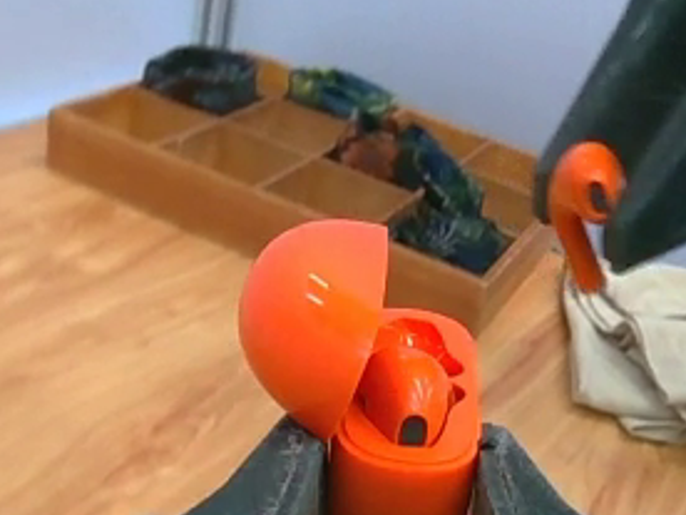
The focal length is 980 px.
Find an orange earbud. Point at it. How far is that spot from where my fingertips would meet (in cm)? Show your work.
Where the fingertips would meet: at (398, 438), depth ≈ 14.9 cm
Orange earbud: at (590, 177), depth ≈ 18.6 cm
Ahead = object depth − fingertip depth = 18.6 − 14.9 = 3.7 cm
Right of the fingertips ≈ 3.7 cm
Down from the fingertips ≈ -4.5 cm
Straight-line distance = √(ahead² + right² + down²) = √(3.7² + 3.7² + (-4.5)²) = 6.9 cm
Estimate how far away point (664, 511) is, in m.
0.539
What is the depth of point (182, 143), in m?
0.712
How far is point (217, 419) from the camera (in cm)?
52.3
